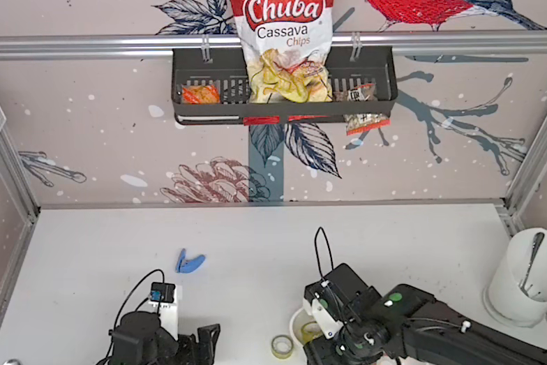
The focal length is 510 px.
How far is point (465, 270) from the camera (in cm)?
111.4
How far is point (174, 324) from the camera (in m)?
0.797
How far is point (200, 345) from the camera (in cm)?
81.0
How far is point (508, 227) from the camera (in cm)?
120.8
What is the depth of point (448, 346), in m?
0.549
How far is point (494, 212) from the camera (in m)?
1.220
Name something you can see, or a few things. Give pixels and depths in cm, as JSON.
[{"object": "blue tape dispenser", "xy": [185, 264], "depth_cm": 109.2}, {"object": "spoon in holder cup", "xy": [536, 243], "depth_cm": 96.4}, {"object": "white utensil holder cup", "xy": [529, 279], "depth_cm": 97.6}]
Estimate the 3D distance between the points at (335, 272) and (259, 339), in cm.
34.1
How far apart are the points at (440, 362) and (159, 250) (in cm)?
71.2
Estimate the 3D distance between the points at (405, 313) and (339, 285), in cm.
10.5
